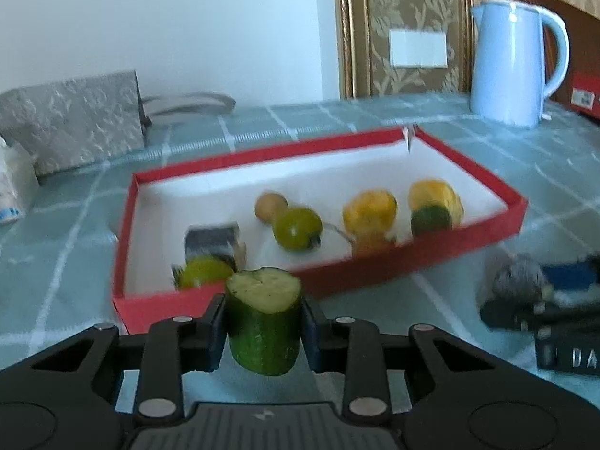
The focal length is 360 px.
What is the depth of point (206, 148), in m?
0.49
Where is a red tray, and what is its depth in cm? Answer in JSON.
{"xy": [362, 275], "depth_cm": 21.8}
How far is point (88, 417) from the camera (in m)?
0.05
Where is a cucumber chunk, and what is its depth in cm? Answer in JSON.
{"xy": [264, 319], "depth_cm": 12.9}
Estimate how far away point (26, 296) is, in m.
0.24
